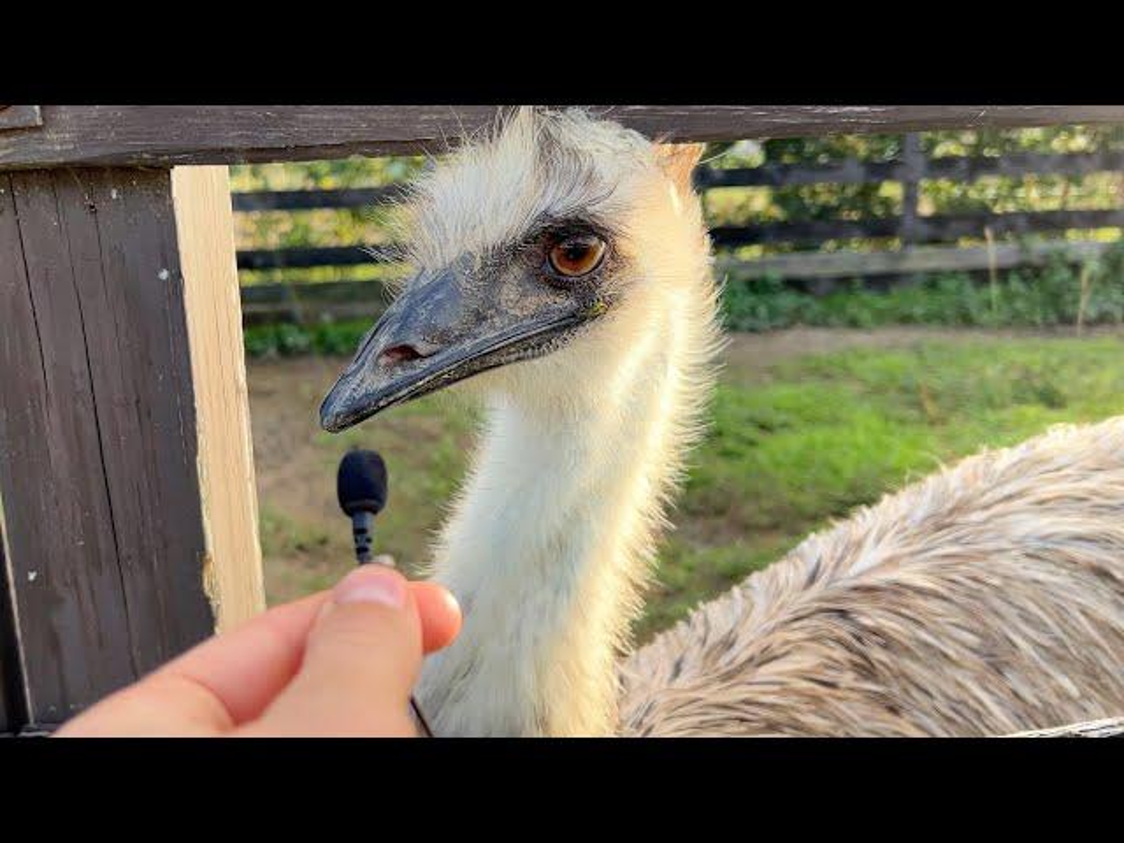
please estimate depth for the vertical wooden board at x=144, y=399
[A] 894 millimeters [B] 634 millimeters
=> A
Which of these two is further from the camera: the spot at x=576, y=557, the spot at x=320, y=671?
[A] the spot at x=576, y=557 [B] the spot at x=320, y=671
=> A
Report the depth value at the spot at x=576, y=522.
[A] 1901 millimeters [B] 874 millimeters
=> B
Roughly how far is the spot at x=576, y=522 from the vertical wooden board at x=144, y=399 in the actual scene?
[A] 602 millimeters [B] 222 millimeters [C] 991 millimeters [D] 365 millimeters
=> B
Work out how far the spot at x=195, y=469 is from the camera's viewpoint.
[A] 904 millimeters [B] 551 millimeters [C] 336 millimeters [D] 1483 millimeters
=> A
What is the true 3D distance from the spot at x=195, y=469 to the spot at x=576, y=557?
[A] 197 millimeters [B] 281 millimeters [C] 400 millimeters
=> A
